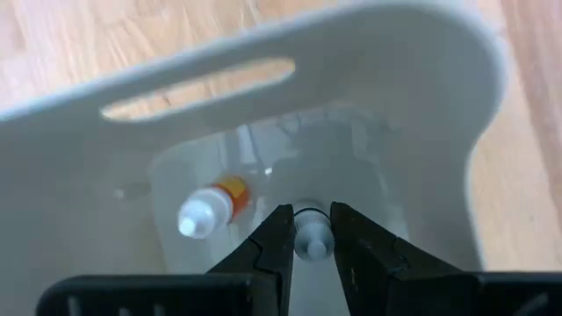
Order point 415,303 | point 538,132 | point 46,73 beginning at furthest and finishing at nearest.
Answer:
point 46,73, point 538,132, point 415,303

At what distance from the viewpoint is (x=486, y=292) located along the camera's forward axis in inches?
1.41

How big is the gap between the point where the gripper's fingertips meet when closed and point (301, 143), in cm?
4.2

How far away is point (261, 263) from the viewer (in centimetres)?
6.2

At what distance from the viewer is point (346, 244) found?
8.6cm

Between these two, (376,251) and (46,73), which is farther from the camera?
(46,73)

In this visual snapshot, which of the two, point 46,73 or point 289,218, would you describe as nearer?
point 289,218

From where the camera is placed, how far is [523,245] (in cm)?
13.0

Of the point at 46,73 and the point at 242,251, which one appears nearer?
the point at 242,251

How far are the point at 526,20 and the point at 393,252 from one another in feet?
0.423

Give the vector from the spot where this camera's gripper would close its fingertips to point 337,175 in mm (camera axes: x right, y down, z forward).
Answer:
(16, -12, 30)

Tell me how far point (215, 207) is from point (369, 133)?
81mm

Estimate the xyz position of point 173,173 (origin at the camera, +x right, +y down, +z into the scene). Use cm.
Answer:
(-5.7, 0.6, 14.8)

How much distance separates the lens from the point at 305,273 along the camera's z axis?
14.3 centimetres

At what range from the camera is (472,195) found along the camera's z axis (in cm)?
13.1

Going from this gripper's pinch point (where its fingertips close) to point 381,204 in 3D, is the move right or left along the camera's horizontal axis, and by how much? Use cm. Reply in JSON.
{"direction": "right", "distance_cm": 3.8}

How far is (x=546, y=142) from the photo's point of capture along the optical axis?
0.413 ft

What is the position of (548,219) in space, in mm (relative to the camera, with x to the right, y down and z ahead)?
(120, 27, 128)

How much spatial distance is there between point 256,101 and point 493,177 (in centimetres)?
11.6

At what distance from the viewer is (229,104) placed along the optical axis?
0.454ft

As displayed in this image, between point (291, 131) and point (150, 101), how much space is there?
0.077 meters

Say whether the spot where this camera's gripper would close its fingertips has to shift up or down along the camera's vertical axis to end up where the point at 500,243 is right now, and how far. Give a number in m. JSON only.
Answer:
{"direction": "down", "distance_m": 0.019}

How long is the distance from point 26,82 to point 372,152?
19.0cm

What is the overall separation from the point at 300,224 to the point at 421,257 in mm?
43

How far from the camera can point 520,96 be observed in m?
0.126

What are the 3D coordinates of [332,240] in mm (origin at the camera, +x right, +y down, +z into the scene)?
(17, 27, 97)

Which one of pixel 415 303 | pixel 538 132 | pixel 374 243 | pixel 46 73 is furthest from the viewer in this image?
pixel 46 73
